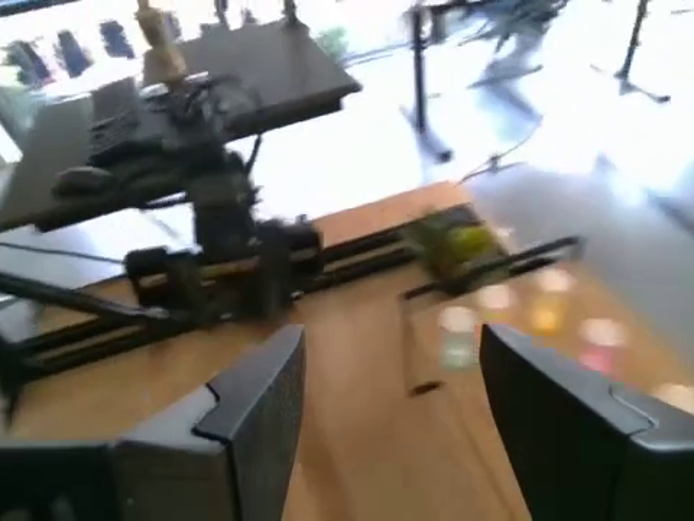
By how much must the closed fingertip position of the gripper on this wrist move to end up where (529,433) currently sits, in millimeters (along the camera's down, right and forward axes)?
(12, 20, -26)

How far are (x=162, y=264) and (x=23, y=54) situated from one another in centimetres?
339.5

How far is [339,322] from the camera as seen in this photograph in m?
0.681

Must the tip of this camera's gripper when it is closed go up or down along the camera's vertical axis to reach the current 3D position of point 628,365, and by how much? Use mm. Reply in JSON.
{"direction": "down", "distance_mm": 73}

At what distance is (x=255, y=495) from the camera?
0.068 m

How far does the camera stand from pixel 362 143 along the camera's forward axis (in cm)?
274.7

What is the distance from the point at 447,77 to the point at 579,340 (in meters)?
3.173

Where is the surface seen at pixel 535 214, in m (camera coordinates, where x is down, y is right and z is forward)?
(-0.204, 0.844, 2.073)

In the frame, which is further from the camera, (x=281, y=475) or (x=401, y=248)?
(x=401, y=248)

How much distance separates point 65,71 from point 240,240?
11.137 ft

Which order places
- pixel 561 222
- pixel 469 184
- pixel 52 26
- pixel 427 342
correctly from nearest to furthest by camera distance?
pixel 427 342, pixel 561 222, pixel 469 184, pixel 52 26

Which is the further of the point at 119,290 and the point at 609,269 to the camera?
the point at 609,269

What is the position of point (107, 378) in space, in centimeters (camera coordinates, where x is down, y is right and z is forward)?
(16.6, -33.8, 66.2)

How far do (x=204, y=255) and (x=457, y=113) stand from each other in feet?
8.827

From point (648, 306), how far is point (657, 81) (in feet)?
6.212

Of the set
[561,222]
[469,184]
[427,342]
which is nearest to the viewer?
[427,342]

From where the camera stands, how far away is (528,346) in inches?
3.57

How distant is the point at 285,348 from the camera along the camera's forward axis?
8.9 cm

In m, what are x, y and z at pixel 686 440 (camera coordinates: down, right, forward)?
(0.022, 0.042, 0.056)

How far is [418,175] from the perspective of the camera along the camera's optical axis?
2.424 m

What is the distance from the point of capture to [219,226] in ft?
1.509

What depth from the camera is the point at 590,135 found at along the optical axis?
2477 millimetres

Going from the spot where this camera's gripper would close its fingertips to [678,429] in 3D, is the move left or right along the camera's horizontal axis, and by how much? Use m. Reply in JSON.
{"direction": "right", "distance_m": 0.031}

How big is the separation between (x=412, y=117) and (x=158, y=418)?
2985 mm

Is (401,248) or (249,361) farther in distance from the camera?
(401,248)

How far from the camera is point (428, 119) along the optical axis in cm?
284.9

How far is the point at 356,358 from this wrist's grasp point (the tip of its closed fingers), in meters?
0.533
